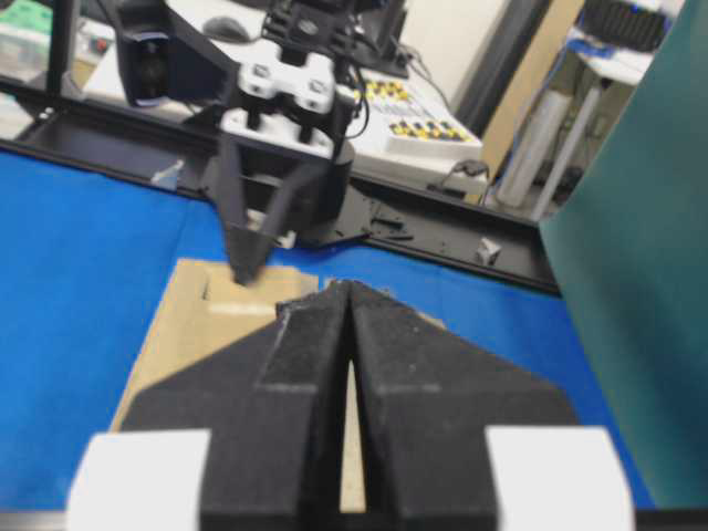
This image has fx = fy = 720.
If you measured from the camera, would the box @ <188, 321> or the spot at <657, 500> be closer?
The box @ <188, 321>
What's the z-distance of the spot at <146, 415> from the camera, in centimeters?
9.0 centimeters
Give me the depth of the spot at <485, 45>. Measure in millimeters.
2819 millimeters
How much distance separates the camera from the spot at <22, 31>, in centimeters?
241.8 centimeters
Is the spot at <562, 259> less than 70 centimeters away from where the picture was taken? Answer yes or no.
No
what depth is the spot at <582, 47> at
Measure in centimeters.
263.7 centimeters
